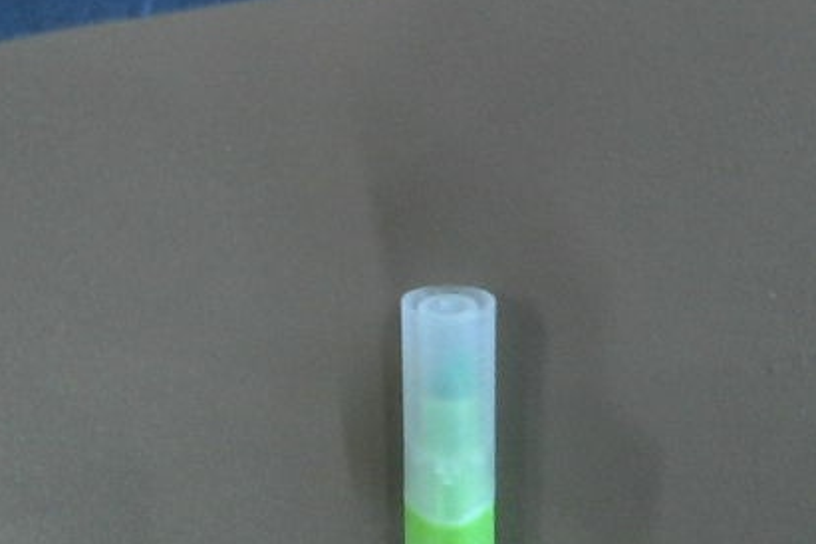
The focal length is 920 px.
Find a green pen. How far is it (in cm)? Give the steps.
Position in the image: (447, 322)
Edge pixels: (404, 448), (493, 448)
Size in pixels = 493 - 404 = 89 px
True size ≈ 1.5 cm
Distance from the camera = focal length · true size / size in pixels = 920 · 1.5 / 89 = 15.5 cm
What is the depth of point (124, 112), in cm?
15.5
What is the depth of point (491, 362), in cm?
15.5
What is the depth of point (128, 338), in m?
0.162
